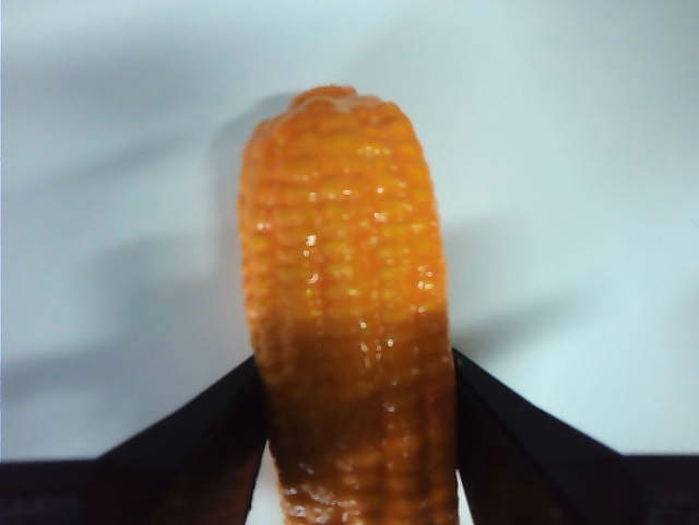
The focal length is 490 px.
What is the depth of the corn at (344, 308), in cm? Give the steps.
Real size ≈ 4.3 cm
Opposite edges: (248, 317), (445, 300)
Size in pixels = √((445 − 248)² + (317 − 300)²) = 198 px
Depth = focal length × real size / size in pixels = 490 × 4.3 / 198 = 10.6 cm
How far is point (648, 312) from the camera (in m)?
0.172
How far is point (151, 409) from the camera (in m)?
0.148
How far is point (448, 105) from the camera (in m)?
0.164
